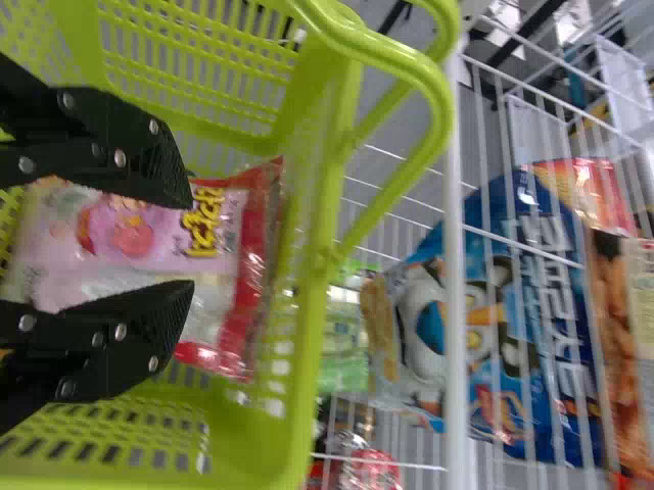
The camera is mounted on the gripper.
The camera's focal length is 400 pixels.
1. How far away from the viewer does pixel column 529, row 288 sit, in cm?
Roughly 36.4 cm.
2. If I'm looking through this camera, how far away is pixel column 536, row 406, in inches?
Roughly 13.2 in.
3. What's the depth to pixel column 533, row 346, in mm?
Roughly 346 mm.
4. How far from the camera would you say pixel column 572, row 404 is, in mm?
Roughly 323 mm.
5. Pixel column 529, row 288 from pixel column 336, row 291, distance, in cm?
Roughly 46.3 cm.
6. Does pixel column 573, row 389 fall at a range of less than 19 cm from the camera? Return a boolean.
False
